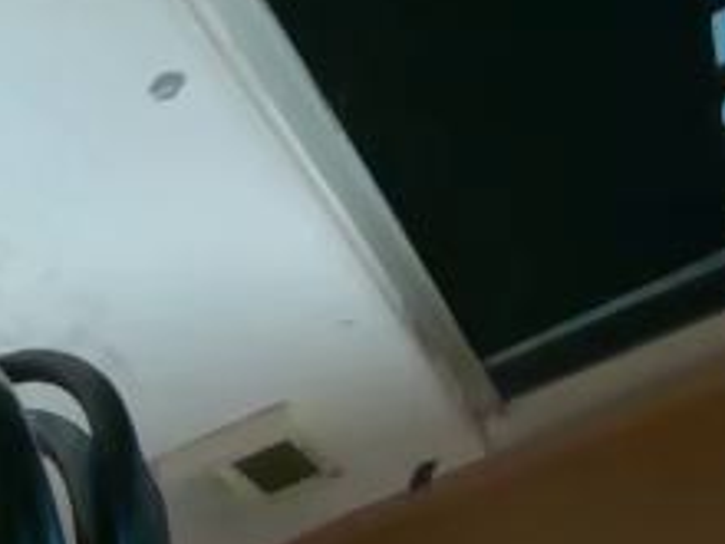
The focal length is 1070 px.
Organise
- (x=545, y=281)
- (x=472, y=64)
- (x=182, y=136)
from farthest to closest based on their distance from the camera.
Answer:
(x=545, y=281) > (x=472, y=64) > (x=182, y=136)

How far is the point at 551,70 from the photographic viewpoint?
0.70 meters

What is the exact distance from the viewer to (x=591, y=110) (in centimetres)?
73.6

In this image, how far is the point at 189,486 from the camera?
0.88 metres

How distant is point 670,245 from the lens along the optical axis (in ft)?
2.92

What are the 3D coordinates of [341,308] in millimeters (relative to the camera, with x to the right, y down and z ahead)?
(-17, 25, 763)

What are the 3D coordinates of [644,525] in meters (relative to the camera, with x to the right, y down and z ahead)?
(0.219, 0.205, 0.935)

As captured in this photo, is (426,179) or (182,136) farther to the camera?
(426,179)

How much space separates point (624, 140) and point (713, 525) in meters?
0.34

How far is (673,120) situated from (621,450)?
12.61 inches

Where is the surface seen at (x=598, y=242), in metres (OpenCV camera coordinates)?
(0.166, -0.021, 0.856)

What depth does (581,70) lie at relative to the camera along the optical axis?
0.71 m

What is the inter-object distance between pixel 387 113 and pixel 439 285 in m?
0.20

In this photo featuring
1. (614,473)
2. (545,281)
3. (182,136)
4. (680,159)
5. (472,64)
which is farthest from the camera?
(614,473)

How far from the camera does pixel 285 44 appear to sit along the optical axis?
1.979ft

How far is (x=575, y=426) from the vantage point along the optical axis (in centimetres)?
99.6

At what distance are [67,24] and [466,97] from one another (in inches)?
10.71

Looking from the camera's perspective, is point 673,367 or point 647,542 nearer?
point 647,542

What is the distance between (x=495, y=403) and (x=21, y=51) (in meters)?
0.60

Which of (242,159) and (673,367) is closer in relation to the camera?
(242,159)

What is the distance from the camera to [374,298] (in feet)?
2.52

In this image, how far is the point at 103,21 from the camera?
1.679ft

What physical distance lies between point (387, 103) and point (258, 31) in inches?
4.64
